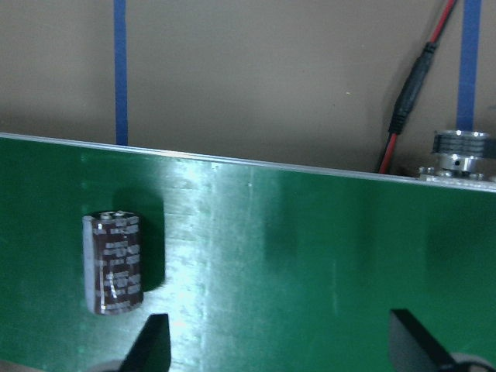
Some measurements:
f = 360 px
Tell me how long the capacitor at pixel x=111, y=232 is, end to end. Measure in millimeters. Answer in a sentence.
The span of the capacitor at pixel x=111, y=232 along its longest direction is 57 mm.
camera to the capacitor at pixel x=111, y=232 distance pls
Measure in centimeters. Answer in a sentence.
Along the camera's viewing axis, the capacitor at pixel x=111, y=232 is 19.3 cm out.
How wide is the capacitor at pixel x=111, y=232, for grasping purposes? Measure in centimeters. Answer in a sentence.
The capacitor at pixel x=111, y=232 measures 3.0 cm across.
